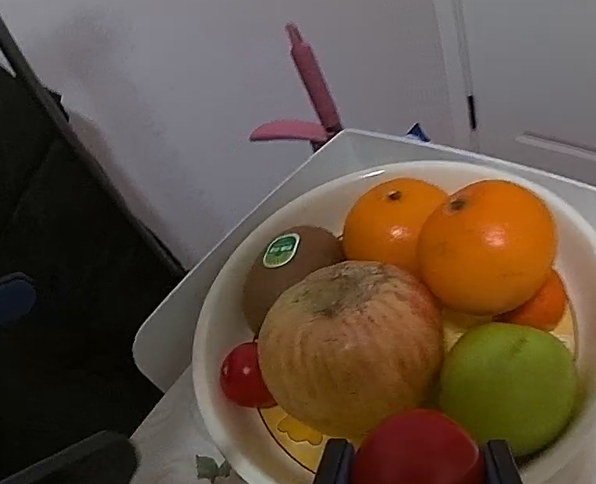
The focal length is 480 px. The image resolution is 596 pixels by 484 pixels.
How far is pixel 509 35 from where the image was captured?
100.7 cm

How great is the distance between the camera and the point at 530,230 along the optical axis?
15.7 cm

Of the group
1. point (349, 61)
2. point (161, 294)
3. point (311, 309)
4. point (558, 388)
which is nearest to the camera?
point (558, 388)

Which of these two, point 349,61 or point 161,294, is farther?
point 349,61

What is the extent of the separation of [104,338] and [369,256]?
1.229 ft

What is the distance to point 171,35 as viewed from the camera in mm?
668

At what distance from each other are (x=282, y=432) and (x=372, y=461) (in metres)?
0.11

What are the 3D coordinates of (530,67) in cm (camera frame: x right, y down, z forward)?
(53.3, -45.4, 102.6)

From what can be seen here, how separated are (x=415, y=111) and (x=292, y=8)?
0.49m

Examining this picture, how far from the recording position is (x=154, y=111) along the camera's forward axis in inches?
27.21

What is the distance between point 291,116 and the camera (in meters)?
0.90

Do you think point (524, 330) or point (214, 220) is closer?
point (524, 330)

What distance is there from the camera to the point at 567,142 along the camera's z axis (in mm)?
1093

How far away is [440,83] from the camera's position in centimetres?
121.3

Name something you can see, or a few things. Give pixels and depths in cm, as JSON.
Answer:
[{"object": "red fruit", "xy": [416, 475], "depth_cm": 9.4}, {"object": "apple", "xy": [350, 345], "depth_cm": 15.3}]

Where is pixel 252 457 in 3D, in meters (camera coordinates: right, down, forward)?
(-0.021, 0.084, 0.179)

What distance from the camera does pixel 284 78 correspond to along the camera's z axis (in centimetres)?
85.3

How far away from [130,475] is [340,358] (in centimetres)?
7.7
